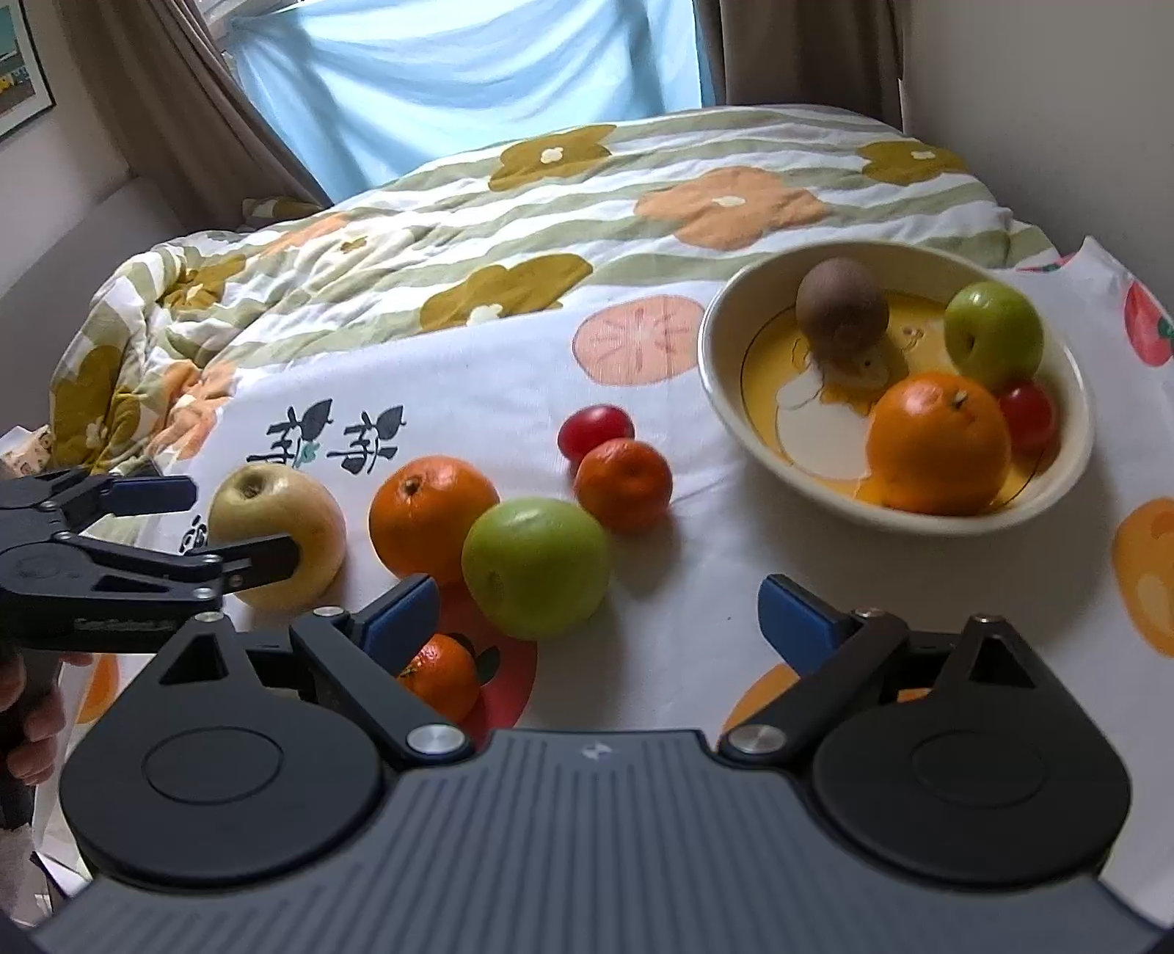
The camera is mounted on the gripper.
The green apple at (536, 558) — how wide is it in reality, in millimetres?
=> I'd estimate 55 millimetres.
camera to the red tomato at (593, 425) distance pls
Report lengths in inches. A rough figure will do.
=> 10 inches from the camera.
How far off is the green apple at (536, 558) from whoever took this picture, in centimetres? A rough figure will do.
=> Close to 18 centimetres.
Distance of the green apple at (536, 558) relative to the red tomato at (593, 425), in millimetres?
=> Roughly 82 millimetres.
